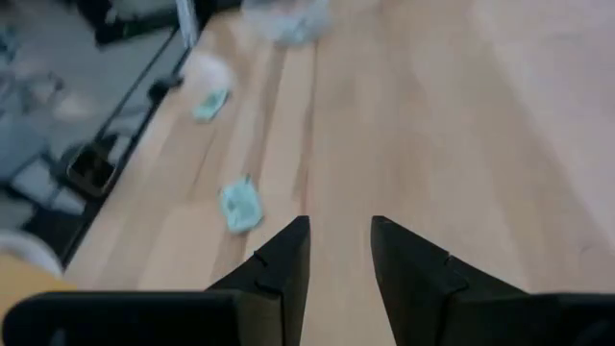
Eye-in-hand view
Prompt: Tell me whether the sachet seen at column 240, row 205 is left or right of the end effector. Return JSON.
Response: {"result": "left"}

Prompt: How far past the fingertips, in the pointing direction, is the sachet seen at column 240, row 205? Answer in mm. Return JSON.
Response: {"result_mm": 153}

